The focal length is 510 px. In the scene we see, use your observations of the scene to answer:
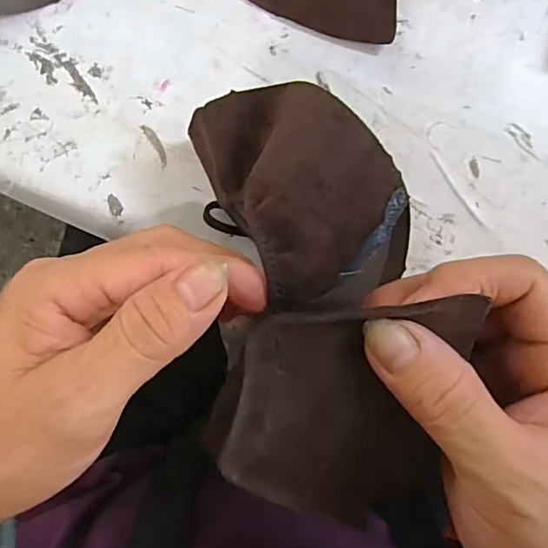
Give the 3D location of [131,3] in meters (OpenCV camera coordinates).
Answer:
(-0.074, -0.141, 0.241)

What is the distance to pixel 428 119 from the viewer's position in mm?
262

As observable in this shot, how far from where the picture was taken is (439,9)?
259 mm

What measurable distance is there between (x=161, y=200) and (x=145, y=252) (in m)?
0.094

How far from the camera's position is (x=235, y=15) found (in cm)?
24.8

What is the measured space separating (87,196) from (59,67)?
2.73 inches

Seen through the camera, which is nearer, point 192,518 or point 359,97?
point 359,97

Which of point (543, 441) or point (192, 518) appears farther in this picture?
point (192, 518)

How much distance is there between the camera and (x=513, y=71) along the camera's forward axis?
10.46 inches

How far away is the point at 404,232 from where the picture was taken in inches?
9.48

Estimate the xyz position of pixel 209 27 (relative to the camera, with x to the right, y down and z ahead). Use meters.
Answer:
(-0.034, -0.128, 0.247)

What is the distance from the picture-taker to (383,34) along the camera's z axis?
252 millimetres

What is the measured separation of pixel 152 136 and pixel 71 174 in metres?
0.046

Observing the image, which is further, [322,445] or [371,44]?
[371,44]

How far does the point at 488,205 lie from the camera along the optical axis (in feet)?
0.879

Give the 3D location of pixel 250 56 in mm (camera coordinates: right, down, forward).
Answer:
(-13, -113, 250)

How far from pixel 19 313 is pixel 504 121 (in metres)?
0.243

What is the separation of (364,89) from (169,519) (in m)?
0.263

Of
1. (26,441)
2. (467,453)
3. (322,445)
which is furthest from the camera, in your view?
(322,445)

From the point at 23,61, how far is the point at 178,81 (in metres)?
0.082

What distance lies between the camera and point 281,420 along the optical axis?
7.21 inches

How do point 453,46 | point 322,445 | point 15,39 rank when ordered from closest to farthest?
point 322,445, point 15,39, point 453,46

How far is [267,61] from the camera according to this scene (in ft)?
0.824
